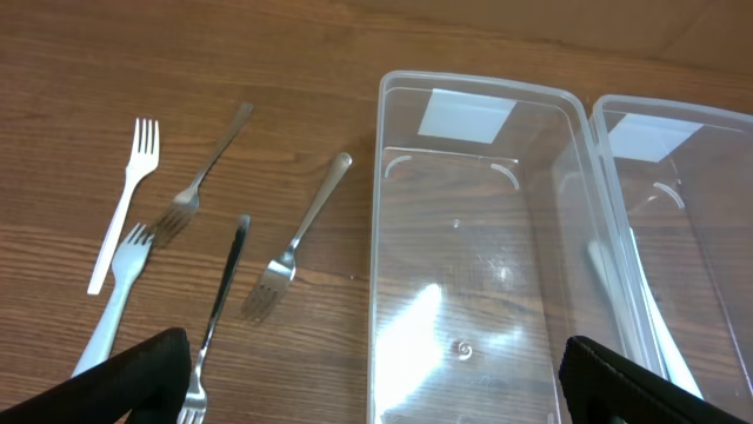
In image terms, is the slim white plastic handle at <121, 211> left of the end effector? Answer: yes
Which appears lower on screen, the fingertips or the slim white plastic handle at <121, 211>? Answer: the fingertips
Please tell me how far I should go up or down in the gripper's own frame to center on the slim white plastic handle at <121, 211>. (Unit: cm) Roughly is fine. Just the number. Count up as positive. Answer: -8
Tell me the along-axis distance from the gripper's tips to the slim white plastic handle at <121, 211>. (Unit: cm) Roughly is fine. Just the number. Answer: 24
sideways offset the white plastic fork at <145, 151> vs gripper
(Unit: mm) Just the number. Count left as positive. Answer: 232
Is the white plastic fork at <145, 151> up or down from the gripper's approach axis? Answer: down
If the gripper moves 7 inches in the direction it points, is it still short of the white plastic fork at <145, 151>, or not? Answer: yes
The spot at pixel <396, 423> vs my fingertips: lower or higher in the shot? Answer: lower
